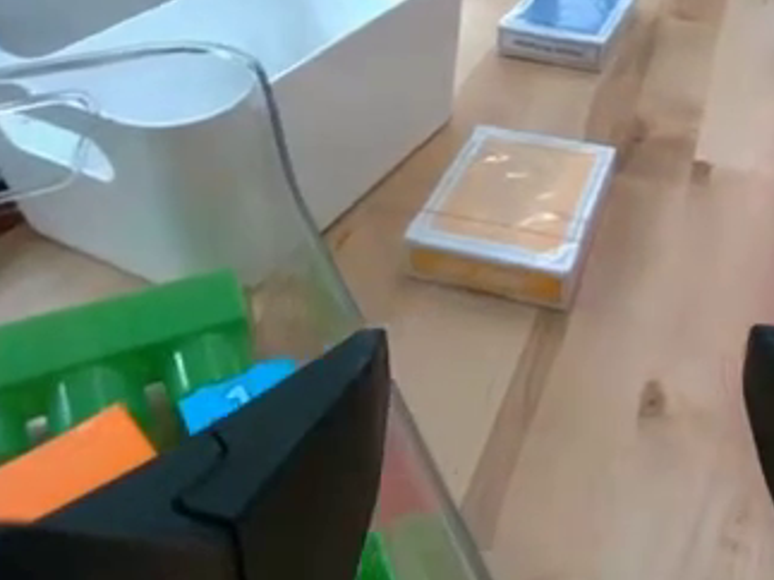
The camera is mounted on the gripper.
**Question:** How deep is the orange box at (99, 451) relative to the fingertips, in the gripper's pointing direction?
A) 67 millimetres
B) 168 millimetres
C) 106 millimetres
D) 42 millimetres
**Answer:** A) 67 millimetres

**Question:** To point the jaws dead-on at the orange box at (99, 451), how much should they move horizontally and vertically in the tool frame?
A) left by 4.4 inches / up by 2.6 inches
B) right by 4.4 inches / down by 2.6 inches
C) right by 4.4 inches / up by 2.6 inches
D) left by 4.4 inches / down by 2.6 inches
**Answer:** D) left by 4.4 inches / down by 2.6 inches

